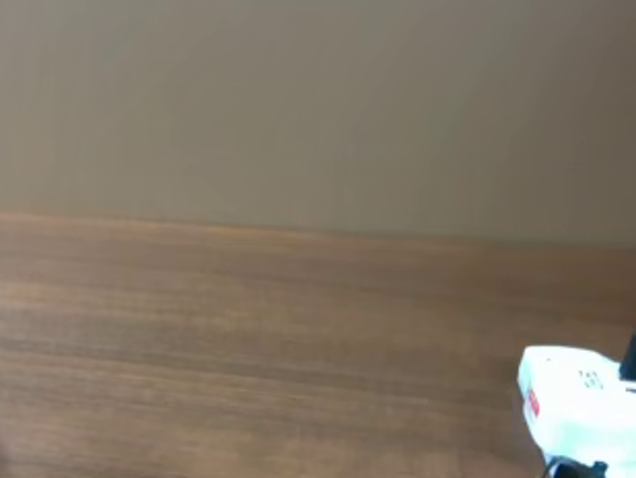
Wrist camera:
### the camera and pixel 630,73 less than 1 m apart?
Yes.

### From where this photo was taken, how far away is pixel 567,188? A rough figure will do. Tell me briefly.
I'd say 0.63 m.

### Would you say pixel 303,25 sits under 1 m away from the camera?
Yes.

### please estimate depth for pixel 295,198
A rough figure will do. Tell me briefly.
The camera is 0.63 m from pixel 295,198.

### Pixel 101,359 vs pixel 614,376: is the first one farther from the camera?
Yes.

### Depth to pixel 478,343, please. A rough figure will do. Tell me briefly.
0.48 m, roughly.

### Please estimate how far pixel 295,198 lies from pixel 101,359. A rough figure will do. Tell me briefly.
Roughly 0.26 m in a straight line.

